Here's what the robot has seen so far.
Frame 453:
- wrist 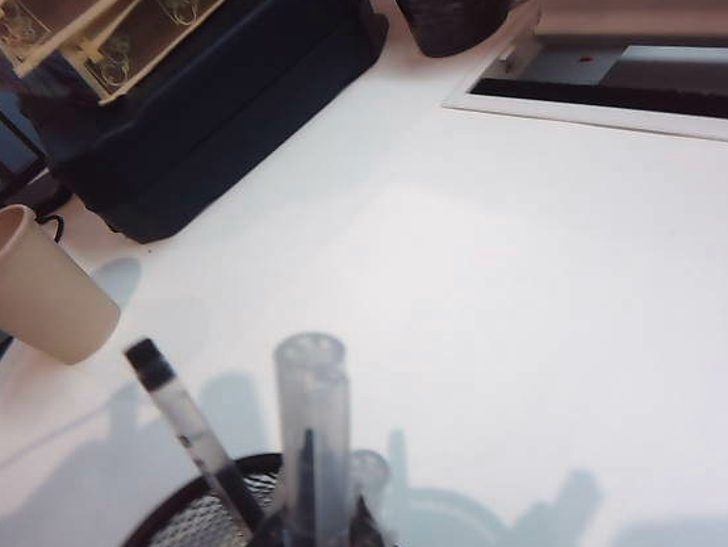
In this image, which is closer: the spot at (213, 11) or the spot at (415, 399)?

the spot at (415, 399)

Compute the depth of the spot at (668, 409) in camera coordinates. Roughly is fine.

about 21 cm

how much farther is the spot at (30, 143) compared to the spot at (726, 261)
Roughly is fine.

about 222 cm

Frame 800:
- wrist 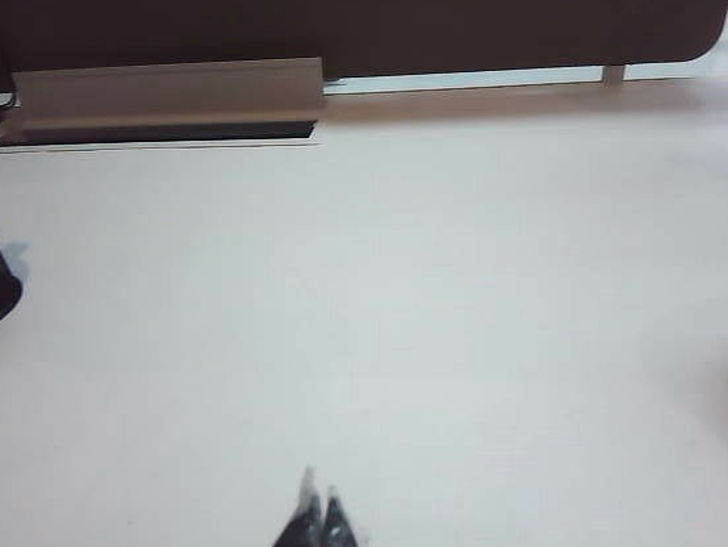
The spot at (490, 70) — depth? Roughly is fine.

about 66 cm

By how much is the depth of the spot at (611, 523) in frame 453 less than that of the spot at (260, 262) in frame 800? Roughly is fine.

22 cm

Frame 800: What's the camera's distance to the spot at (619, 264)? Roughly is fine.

about 37 cm

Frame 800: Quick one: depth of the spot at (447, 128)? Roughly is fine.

about 59 cm

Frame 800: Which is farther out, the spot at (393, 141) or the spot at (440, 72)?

the spot at (440, 72)

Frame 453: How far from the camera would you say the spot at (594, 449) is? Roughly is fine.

about 21 cm

